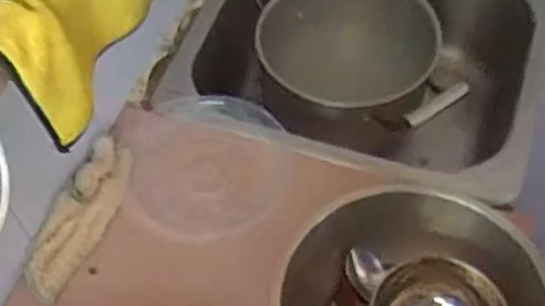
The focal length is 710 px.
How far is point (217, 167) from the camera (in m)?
0.73
